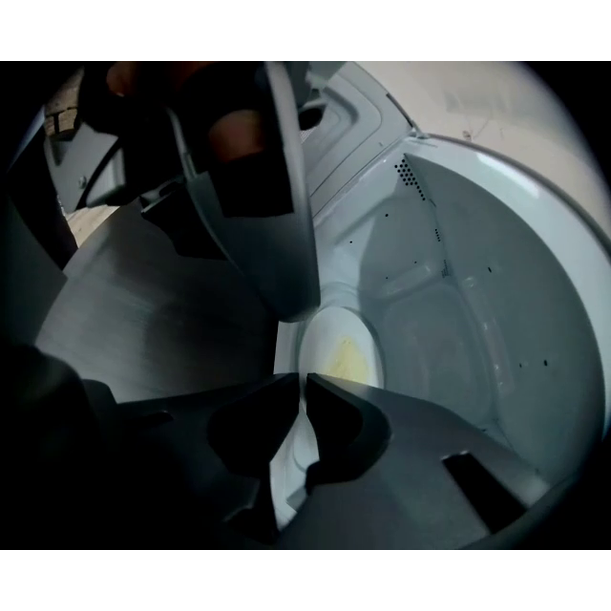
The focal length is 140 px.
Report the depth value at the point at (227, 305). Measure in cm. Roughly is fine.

roughly 16 cm

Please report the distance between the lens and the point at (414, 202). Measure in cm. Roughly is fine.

roughly 13 cm

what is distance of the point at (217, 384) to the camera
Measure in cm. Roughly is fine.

roughly 13 cm

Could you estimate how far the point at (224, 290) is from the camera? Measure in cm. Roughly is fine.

roughly 17 cm

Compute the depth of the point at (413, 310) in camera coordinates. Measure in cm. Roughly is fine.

roughly 27 cm

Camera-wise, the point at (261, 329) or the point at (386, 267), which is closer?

the point at (261, 329)

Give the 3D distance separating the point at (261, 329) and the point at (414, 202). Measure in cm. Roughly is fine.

roughly 25 cm

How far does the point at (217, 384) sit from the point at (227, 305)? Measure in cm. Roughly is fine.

roughly 9 cm

